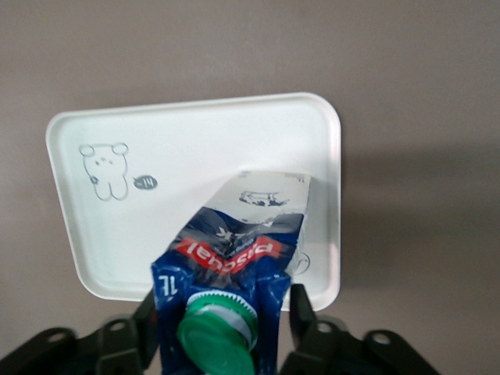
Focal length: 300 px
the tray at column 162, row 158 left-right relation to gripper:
Left.
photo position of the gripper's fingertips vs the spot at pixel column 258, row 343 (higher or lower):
Higher.
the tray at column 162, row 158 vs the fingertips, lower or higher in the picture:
Higher.
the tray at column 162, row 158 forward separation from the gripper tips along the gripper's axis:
0.162 metres.
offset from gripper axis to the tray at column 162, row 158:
0.081 metres left, 0.073 metres up.
